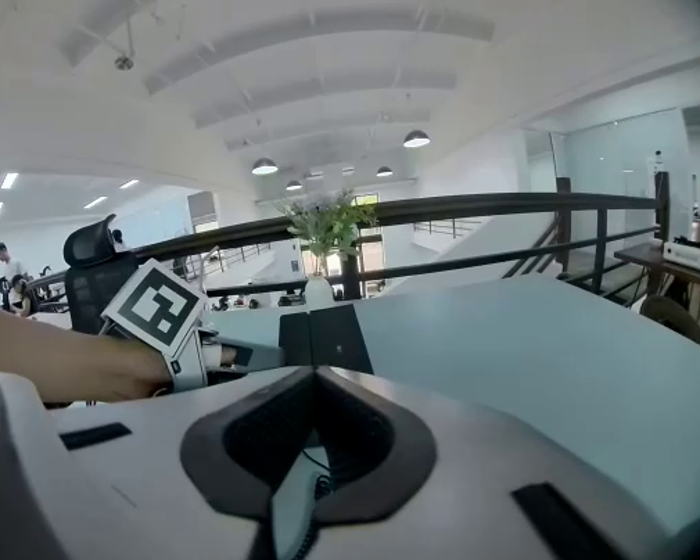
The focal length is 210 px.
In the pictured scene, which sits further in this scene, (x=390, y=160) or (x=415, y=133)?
(x=390, y=160)

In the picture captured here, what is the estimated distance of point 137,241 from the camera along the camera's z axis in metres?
4.009

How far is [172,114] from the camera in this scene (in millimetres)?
2371

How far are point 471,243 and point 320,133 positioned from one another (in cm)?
449.7

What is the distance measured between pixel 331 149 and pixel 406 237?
349.3 centimetres

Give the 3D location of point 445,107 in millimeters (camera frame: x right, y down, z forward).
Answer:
(2255, -3729, 3613)

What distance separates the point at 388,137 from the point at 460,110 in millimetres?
2133

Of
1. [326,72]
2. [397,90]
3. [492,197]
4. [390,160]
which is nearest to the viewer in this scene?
[492,197]

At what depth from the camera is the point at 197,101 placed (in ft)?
7.935

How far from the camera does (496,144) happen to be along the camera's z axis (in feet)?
10.008

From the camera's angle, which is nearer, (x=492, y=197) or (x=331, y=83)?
(x=492, y=197)

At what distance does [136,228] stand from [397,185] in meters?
8.279

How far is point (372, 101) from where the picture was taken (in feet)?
11.765

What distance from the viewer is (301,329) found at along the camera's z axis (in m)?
0.309

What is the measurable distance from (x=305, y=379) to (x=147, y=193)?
23.159 ft

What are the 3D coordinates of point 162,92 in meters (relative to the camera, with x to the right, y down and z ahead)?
(-3.046, -3.146, 1.816)

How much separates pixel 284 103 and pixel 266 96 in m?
0.405

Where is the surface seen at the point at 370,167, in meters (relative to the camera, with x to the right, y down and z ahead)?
(0.723, -3.516, 6.010)

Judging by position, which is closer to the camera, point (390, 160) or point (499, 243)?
point (499, 243)

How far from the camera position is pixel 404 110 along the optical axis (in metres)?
3.929

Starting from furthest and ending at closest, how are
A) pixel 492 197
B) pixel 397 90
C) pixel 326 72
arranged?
pixel 397 90, pixel 326 72, pixel 492 197

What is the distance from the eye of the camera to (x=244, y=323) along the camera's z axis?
0.563 m

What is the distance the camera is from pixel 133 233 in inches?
155.79
